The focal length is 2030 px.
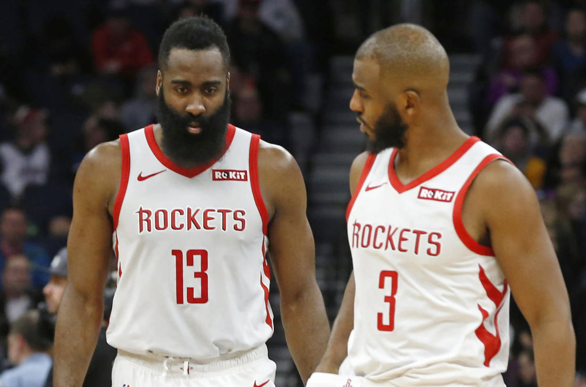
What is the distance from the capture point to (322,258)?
60.2 feet

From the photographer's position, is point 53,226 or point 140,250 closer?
point 140,250

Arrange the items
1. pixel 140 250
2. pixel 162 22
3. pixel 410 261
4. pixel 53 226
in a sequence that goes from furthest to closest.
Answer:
pixel 162 22 > pixel 53 226 > pixel 140 250 > pixel 410 261

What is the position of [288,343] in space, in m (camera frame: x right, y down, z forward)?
(-0.02, 0.63, 8.55)

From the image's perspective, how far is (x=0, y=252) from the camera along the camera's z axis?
1834 centimetres

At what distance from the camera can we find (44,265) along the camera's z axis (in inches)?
707

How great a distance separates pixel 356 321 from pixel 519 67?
537 inches

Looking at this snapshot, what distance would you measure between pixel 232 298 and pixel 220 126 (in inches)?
26.2

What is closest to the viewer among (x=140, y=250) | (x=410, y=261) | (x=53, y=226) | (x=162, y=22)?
(x=410, y=261)

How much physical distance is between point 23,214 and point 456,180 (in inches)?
497

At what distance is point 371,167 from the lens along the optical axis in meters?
6.93

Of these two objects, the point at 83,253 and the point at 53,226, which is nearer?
the point at 83,253

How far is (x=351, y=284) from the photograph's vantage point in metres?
7.08

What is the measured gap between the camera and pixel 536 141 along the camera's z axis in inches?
715

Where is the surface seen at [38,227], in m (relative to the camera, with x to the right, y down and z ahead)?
(-2.39, 0.32, 19.16)

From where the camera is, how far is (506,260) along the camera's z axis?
6.23 meters

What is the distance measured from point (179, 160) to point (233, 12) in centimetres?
1534

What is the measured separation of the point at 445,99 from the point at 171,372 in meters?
1.82

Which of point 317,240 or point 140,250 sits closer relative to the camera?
point 140,250

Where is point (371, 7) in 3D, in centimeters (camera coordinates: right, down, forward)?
(90, -214, 2341)

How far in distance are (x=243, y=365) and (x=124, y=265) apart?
602 mm

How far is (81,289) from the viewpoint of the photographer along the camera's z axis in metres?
8.20

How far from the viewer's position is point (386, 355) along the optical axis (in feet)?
21.2
